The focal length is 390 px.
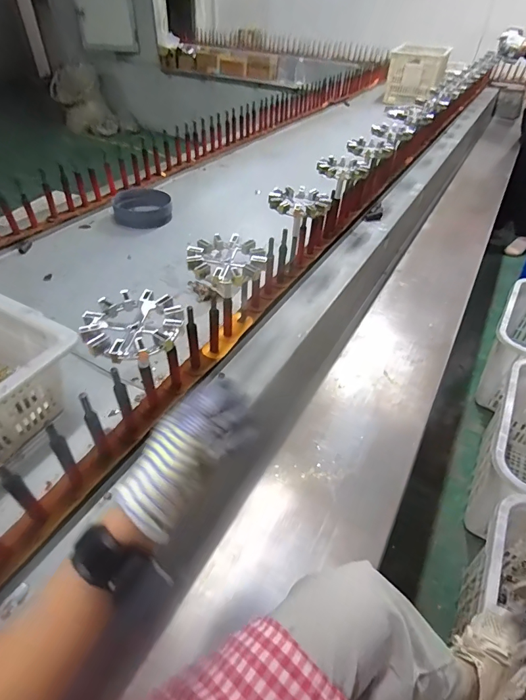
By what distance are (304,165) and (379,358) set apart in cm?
87.4

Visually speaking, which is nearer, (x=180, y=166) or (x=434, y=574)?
(x=434, y=574)

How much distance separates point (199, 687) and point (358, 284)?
83.6 cm

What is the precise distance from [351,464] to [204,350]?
1.201ft

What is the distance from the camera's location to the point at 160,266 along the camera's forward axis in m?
0.952

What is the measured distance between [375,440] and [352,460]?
0.073 metres

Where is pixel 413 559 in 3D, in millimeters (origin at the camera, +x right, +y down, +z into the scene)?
(486, 675, 1267)

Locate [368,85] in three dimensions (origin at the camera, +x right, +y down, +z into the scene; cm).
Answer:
(62.8, -157.4, 233.8)

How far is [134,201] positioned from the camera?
1.114 metres

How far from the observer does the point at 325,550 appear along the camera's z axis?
658 mm

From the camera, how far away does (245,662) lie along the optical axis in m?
0.434

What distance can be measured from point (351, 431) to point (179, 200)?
84.3 cm

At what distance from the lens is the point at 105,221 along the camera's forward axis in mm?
1106

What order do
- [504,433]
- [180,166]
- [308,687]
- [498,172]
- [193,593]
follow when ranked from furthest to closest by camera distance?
[498,172] > [180,166] > [504,433] > [193,593] > [308,687]

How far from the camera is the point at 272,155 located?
151.1 cm

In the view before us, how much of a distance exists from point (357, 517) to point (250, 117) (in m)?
1.538

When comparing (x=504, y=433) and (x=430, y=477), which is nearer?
(x=504, y=433)

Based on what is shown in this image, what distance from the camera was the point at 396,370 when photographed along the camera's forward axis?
975 millimetres

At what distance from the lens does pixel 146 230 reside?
1075 millimetres

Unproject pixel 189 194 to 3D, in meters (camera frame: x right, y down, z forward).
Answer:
(-0.234, -0.494, 1.243)

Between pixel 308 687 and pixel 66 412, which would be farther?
pixel 66 412

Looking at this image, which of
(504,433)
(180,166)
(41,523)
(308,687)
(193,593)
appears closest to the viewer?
(308,687)

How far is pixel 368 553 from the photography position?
0.658m
